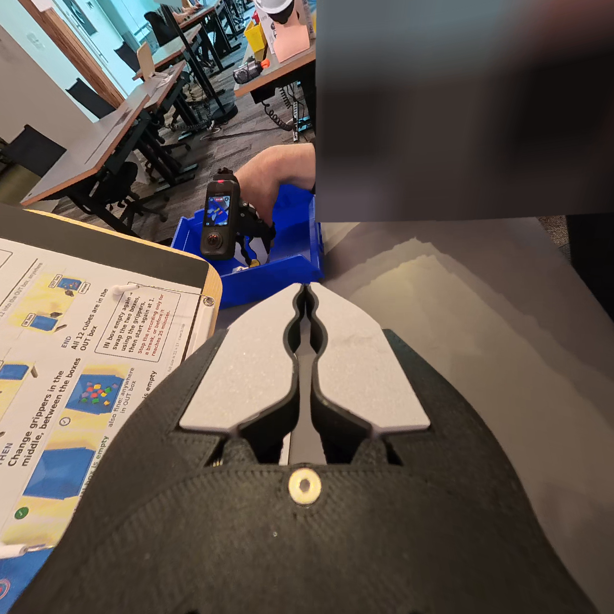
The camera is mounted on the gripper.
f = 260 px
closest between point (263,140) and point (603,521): point (603,521)
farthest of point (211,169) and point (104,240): point (211,169)
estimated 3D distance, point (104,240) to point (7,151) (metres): 2.90
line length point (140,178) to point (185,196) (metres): 0.83
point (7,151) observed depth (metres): 1.98
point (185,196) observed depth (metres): 2.74
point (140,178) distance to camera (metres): 3.06
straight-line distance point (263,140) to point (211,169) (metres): 0.65
